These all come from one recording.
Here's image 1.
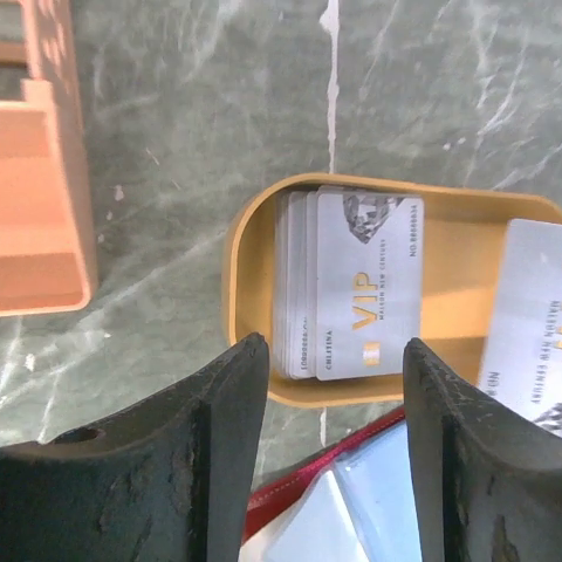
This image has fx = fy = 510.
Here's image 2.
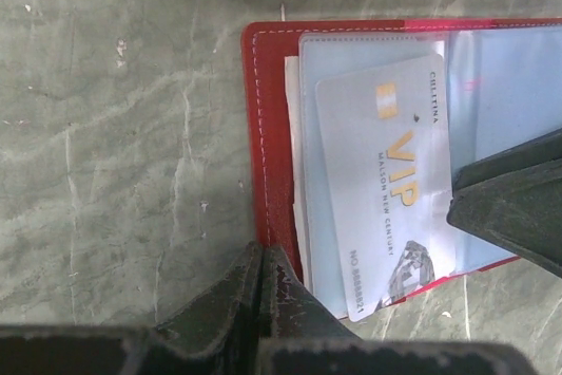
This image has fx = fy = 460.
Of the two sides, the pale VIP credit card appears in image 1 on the right.
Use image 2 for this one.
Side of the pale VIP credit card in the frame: right.
